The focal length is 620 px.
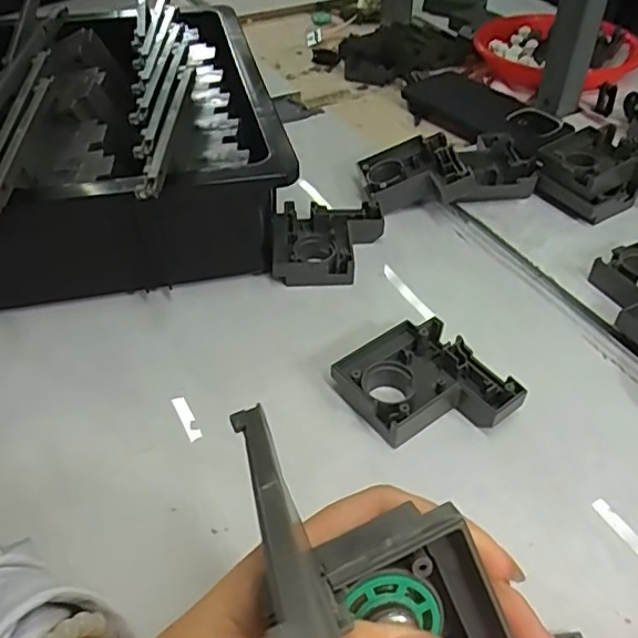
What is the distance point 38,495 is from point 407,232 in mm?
319

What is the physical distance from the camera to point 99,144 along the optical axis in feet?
1.310

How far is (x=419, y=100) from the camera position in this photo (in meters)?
0.652

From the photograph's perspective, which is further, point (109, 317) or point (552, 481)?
point (109, 317)

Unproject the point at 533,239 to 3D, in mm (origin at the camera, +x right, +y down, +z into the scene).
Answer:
(165, -61, 478)

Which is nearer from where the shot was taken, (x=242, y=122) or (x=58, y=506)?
(x=58, y=506)

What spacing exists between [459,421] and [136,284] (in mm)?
238

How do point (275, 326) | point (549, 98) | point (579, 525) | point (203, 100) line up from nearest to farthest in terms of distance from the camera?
point (579, 525) → point (275, 326) → point (203, 100) → point (549, 98)

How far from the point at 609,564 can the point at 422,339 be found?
6.14 inches

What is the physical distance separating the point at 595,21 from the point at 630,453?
426 millimetres

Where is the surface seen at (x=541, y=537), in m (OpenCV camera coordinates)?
(0.109, 0.108, 0.305)

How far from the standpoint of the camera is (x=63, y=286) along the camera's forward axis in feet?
1.383

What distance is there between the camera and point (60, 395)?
37.7cm

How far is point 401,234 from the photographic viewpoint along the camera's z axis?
19.28 inches

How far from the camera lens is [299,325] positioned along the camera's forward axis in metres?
0.417

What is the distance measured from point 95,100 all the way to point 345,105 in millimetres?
314

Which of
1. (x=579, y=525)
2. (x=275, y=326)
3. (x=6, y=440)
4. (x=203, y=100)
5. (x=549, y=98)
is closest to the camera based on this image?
(x=579, y=525)

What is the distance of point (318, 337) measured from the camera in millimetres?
407

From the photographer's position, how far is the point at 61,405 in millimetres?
371

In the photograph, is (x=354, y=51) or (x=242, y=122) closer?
(x=242, y=122)

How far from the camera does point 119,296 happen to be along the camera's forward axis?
0.435m

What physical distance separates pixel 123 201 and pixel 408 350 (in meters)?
0.193

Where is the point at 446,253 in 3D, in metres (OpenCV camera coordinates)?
(0.096, -0.050, 0.468)
